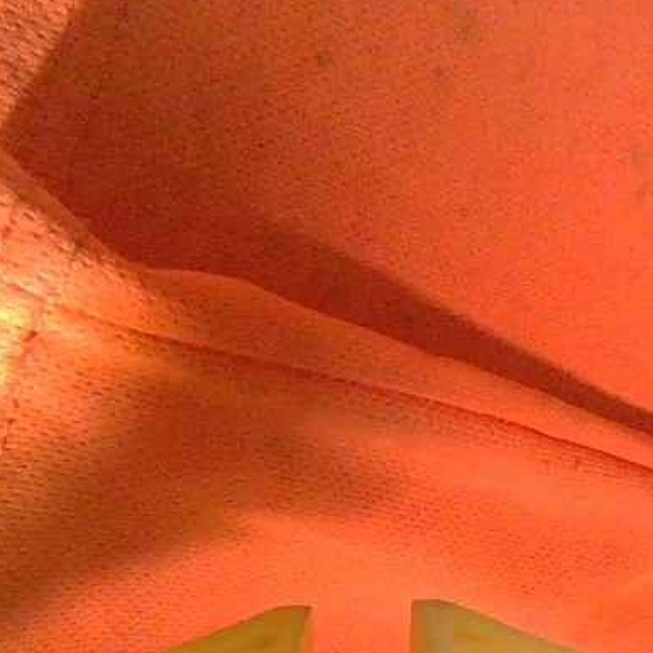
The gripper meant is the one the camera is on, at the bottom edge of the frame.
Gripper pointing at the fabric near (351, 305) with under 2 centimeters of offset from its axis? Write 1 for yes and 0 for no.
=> 0
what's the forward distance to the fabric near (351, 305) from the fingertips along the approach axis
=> 4.1 centimeters ahead.
